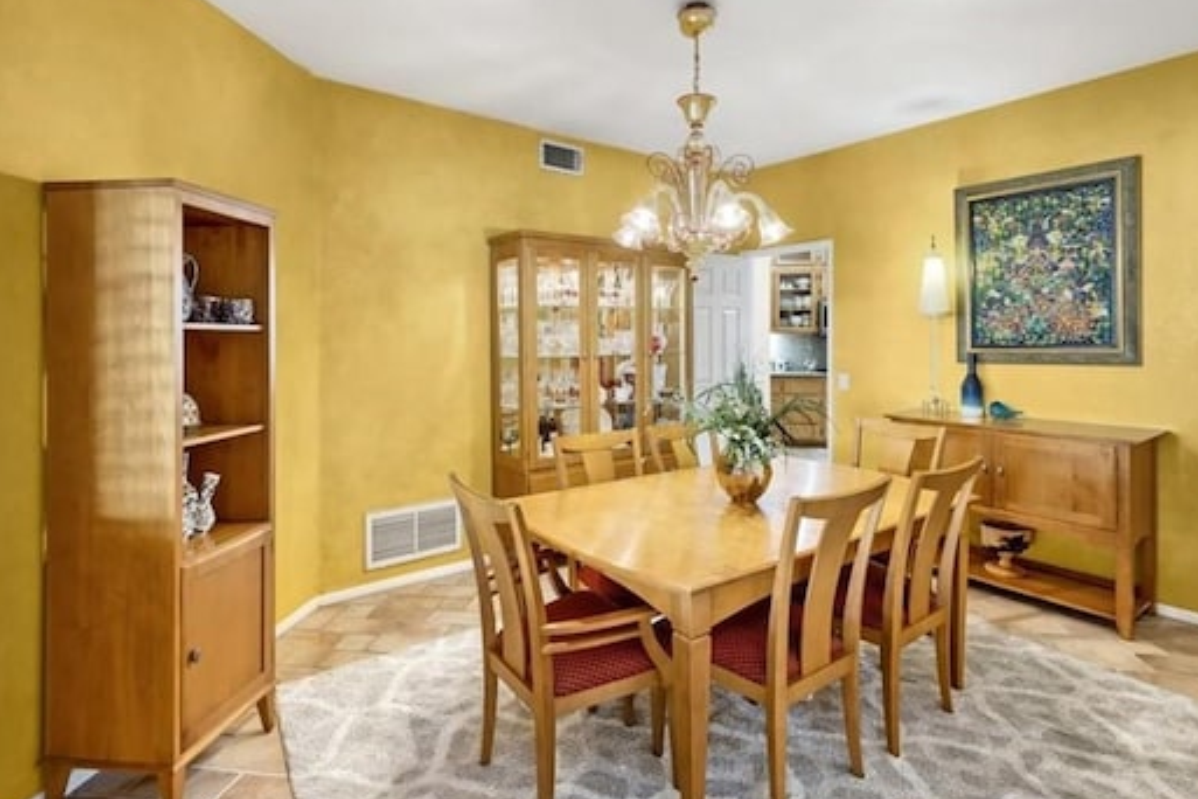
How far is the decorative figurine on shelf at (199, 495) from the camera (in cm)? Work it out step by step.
Edges: (189, 455), (182, 531)
Actual span ≈ 26.2 cm
Span in the image = √((189 − 182)² + (531 − 455)²) = 76 px
Focal length ≈ 650 px
Distance from the camera = focal length × actual span ÷ span in the image = 650 × 26.2 ÷ 76 = 224.1 cm
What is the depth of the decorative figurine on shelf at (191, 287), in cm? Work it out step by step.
Edges: (188, 252), (187, 321)
Actual span ≈ 24.8 cm
Span in the image = √((188 − 187)² + (321 − 252)²) = 69 px
Distance from the camera = focal length × actual span ÷ span in the image = 650 × 24.8 ÷ 69 = 233.6 cm
